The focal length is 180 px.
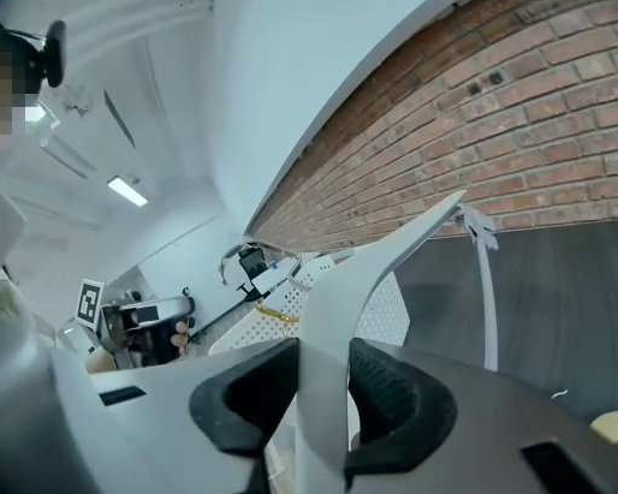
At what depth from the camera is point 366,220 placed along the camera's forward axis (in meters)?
0.95

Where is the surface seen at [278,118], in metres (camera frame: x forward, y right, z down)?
(0.851, -0.172, -0.681)

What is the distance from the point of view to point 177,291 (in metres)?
3.62

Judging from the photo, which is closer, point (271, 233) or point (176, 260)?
point (271, 233)

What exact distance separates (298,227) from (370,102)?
4.164ft

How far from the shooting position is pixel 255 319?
1.280 feet

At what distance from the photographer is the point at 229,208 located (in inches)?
143.54

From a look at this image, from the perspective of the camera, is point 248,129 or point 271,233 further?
point 271,233

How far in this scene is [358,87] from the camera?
559mm

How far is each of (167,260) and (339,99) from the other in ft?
14.85

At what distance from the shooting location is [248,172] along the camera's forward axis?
165.5 cm

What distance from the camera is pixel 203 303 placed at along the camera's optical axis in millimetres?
3820

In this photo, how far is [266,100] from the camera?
0.84 m

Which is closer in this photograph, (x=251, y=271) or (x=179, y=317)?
(x=179, y=317)

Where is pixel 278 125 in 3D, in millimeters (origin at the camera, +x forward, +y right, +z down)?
(887, -175, -660)

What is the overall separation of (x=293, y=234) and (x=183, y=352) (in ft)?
5.69

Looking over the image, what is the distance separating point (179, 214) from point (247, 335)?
4.46 meters

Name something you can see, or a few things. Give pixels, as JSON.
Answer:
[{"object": "white hanger", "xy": [391, 263]}]
